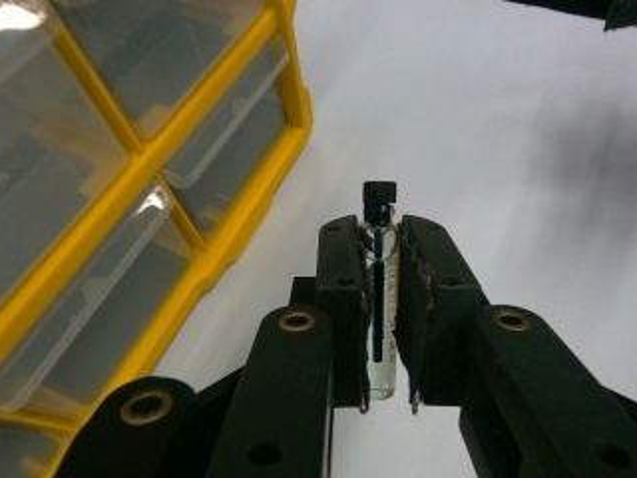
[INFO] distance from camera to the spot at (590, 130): 0.341 m
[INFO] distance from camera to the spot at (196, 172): 0.229 m
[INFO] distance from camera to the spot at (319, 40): 0.425 m
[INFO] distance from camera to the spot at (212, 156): 0.237 m
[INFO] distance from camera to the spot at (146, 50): 0.189 m
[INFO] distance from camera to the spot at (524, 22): 0.413 m
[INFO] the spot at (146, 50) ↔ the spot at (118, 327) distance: 0.144 m
